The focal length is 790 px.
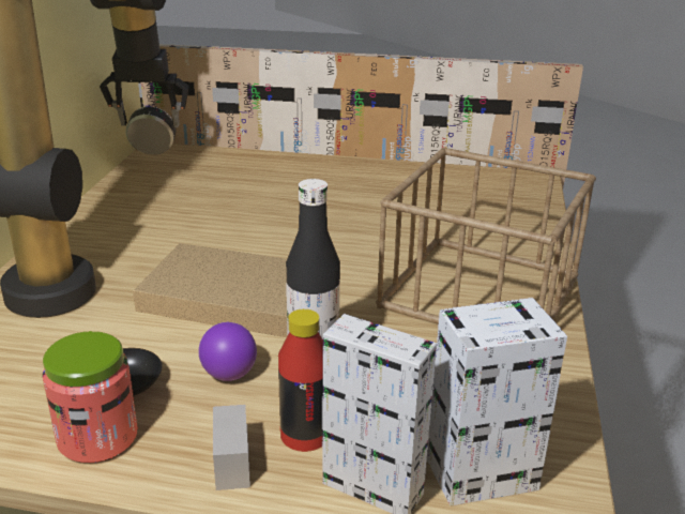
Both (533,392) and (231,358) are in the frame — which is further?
(231,358)

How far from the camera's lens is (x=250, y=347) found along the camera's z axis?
0.878 meters

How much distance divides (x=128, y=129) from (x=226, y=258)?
16.62 inches

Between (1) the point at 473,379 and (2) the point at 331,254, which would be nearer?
(1) the point at 473,379

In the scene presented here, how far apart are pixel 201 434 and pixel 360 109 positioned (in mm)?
820

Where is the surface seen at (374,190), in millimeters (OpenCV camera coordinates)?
(55, -117, 1382)

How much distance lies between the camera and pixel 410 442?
682 millimetres

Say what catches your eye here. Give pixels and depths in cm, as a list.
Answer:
- can (150, 131): 137.3 cm
- box (376, 412): 68.7 cm
- bottle (302, 382): 75.9 cm

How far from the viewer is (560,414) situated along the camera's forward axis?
0.861 metres

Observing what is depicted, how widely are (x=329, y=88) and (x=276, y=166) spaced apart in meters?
0.175

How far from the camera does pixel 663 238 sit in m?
2.660

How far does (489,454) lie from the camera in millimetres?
722

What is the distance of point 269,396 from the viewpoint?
877 mm

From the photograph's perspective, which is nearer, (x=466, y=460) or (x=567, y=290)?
(x=466, y=460)

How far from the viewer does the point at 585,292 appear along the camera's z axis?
234.2cm

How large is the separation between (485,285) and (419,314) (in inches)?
5.36

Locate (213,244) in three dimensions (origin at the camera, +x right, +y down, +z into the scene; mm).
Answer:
(-197, -19, 1193)

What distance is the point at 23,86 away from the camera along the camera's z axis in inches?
35.22
